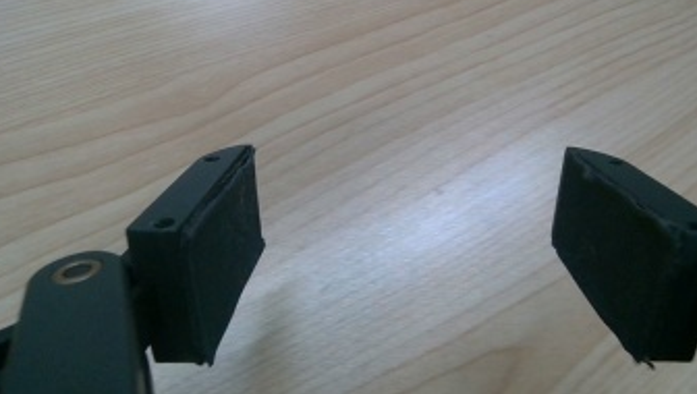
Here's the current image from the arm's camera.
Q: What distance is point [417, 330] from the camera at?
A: 12.8 cm
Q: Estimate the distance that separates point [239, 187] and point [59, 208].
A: 8.2 cm
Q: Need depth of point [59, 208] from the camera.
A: 14.2 cm
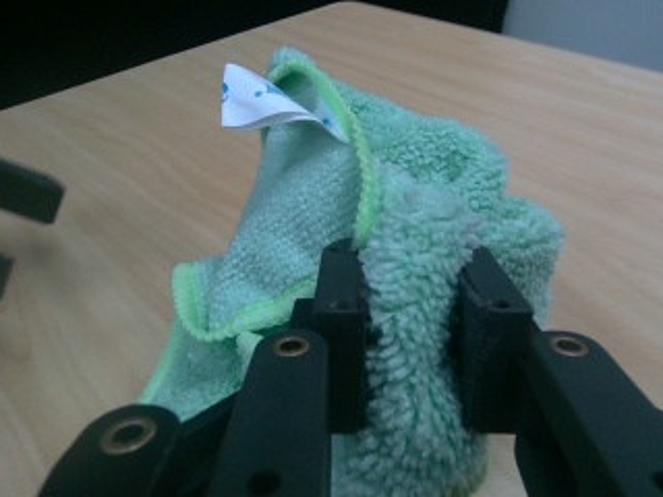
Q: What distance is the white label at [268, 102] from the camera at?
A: 11.1 cm
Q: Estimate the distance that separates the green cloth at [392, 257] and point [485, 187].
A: 3.7 cm
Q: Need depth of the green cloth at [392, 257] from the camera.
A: 8.7 cm
